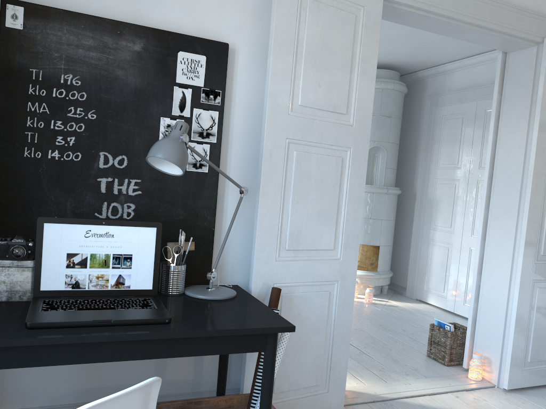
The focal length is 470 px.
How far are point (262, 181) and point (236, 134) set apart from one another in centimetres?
30

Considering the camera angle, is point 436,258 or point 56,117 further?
point 436,258

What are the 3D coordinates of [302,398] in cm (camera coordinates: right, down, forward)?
(15, 98, 251)

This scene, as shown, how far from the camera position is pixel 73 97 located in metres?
2.00

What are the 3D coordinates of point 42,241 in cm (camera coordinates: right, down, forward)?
(-83, 10, 171)

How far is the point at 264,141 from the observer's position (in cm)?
223

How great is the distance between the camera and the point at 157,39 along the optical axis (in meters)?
2.12

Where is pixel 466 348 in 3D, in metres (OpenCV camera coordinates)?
(1.43, 1.00, 3.50)

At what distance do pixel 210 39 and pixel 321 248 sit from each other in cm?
118

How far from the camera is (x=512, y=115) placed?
3.26m

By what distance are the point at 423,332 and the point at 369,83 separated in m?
2.77

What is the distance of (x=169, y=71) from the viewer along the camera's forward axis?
2149 millimetres

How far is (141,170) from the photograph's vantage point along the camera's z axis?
214 centimetres

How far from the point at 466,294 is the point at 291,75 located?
3.74m

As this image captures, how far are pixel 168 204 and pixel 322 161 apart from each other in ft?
2.65

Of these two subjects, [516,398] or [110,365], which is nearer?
[110,365]

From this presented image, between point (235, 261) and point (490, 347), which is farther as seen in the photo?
point (490, 347)

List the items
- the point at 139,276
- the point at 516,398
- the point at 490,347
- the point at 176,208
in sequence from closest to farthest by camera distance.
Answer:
1. the point at 139,276
2. the point at 176,208
3. the point at 516,398
4. the point at 490,347

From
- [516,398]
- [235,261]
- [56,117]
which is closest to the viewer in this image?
[56,117]

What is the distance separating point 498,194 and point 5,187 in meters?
3.02

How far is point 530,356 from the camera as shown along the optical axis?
127 inches

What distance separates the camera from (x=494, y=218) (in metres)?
3.35

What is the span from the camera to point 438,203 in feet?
18.0
